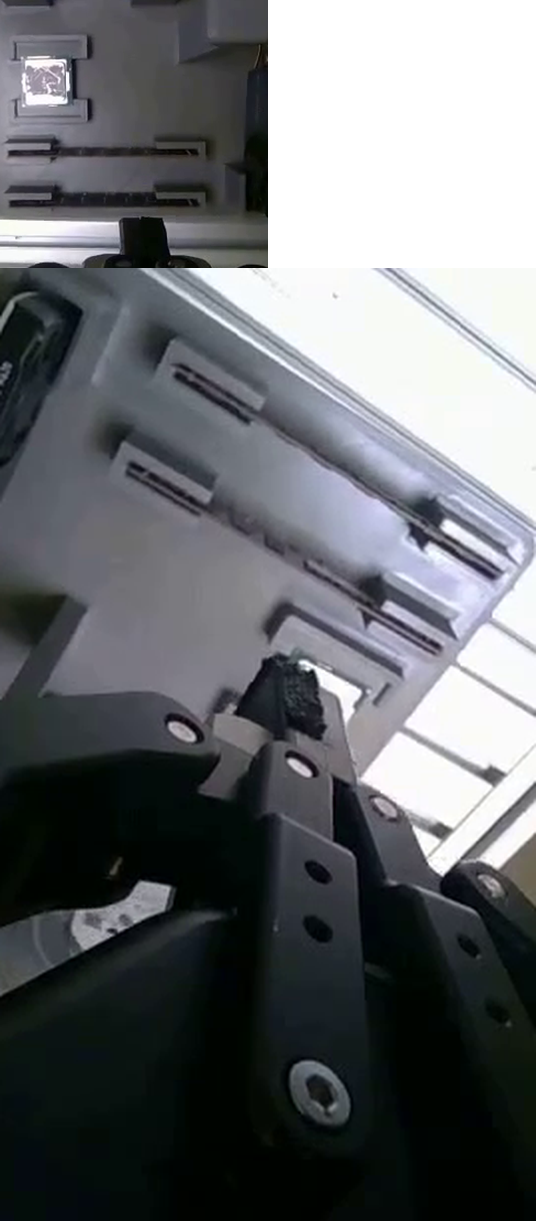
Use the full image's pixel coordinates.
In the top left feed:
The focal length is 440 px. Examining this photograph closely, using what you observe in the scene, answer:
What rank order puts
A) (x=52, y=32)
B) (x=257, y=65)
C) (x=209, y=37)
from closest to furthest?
1. (x=209, y=37)
2. (x=257, y=65)
3. (x=52, y=32)

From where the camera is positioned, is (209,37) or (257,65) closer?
(209,37)

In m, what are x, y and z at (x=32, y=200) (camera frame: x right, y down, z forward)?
(-0.073, 0.047, 0.312)

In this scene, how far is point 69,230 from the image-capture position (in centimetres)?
34.3

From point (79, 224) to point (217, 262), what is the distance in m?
0.111

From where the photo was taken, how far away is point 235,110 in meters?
0.332

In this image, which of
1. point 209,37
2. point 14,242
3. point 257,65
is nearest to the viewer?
point 209,37

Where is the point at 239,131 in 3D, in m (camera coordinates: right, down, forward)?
(0.079, -0.002, 0.334)

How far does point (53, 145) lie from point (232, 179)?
133 millimetres

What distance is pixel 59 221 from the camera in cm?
34.2

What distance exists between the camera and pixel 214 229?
34.8cm

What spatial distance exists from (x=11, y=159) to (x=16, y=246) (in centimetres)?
8.0

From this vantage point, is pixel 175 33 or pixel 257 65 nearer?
pixel 257 65

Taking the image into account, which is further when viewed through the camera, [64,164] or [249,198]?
[64,164]

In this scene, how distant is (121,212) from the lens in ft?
1.088

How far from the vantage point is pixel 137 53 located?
32.4cm

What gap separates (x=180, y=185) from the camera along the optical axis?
0.336m

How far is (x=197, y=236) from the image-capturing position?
34.7 centimetres

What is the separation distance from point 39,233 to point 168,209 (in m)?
0.103

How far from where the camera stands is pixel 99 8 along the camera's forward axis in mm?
319

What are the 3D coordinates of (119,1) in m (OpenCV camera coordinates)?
(-0.011, -0.099, 0.319)

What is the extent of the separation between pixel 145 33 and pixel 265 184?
136mm

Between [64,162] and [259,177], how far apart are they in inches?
5.50
